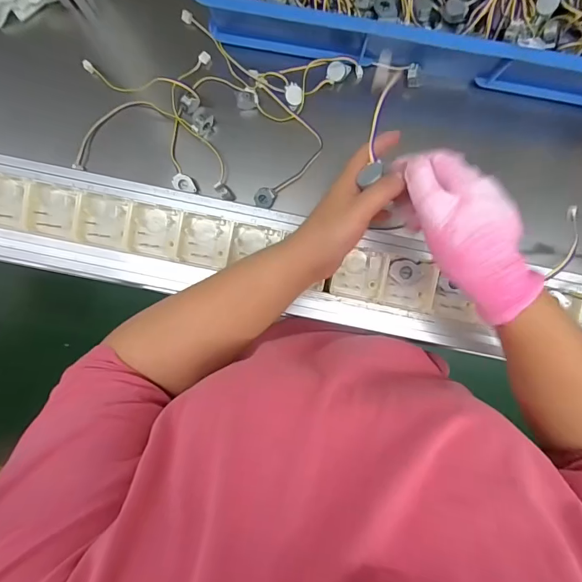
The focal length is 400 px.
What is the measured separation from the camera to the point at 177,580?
172 mm

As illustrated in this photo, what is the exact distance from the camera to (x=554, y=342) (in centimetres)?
28.3

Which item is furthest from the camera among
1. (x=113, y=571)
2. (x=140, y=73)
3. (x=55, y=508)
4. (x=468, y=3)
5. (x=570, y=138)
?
(x=140, y=73)

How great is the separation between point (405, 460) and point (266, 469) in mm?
81

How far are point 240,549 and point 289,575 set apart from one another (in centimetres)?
2.4

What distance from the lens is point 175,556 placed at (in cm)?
17.9

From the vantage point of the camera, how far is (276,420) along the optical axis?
23.8 cm

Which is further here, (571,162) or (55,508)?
(571,162)

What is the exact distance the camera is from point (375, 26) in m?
0.452

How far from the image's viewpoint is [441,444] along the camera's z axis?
0.240 m

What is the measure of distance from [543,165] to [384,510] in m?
0.620

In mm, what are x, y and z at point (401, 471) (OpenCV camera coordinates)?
(62, 101, 226)

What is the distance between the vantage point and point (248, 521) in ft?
0.627

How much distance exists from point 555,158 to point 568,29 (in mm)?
191

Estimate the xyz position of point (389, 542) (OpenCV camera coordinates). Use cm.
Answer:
(4.8, 12.2, 19.8)

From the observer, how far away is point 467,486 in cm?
22.3

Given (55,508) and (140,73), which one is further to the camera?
(140,73)

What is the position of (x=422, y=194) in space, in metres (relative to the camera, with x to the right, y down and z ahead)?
(0.093, -0.068, 0.271)

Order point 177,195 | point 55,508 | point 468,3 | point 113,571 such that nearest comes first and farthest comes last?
point 113,571
point 55,508
point 177,195
point 468,3

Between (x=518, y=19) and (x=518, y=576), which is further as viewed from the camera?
(x=518, y=19)

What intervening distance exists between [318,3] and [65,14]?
368 mm

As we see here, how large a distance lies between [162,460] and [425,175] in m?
0.247

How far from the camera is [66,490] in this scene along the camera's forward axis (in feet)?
0.687
